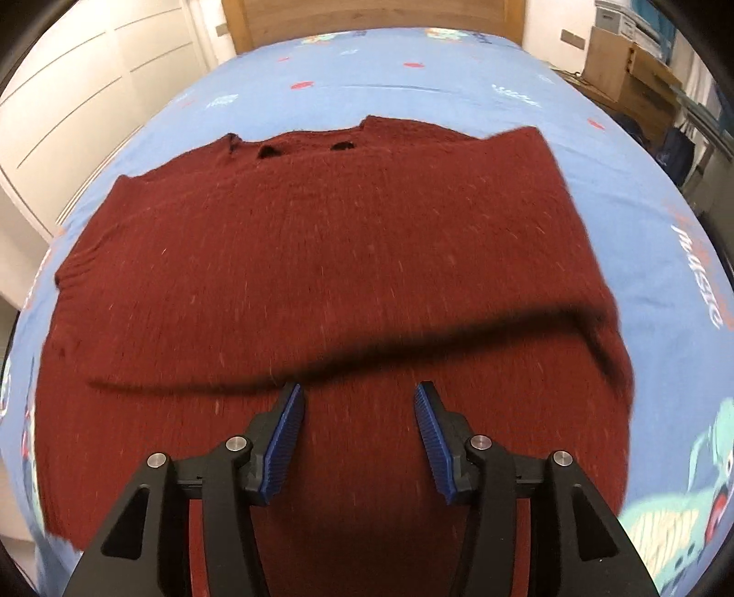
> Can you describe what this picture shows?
A dark red piece of clothing lies partly folded on a blue patterned bed cover, with two black gripper fingers in front of it and furniture in the background.
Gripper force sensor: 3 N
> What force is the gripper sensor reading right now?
The gripper force sensor reads 3 N.
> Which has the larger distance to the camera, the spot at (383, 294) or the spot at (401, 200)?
My answer is the spot at (401, 200).
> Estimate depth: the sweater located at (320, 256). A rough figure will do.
The depth is 14 cm.
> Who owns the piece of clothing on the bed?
The photo can't tell me that.
